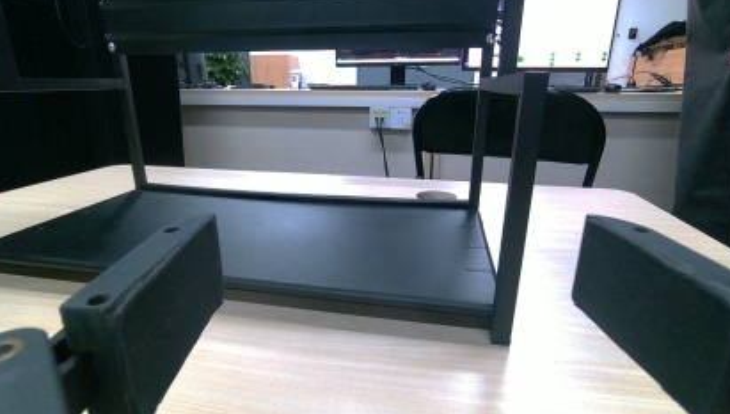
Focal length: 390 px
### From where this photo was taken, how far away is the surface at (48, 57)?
1.35 metres

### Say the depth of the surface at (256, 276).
0.26 metres

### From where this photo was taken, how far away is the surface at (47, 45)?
1.34 metres

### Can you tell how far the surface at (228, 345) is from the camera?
0.21 metres

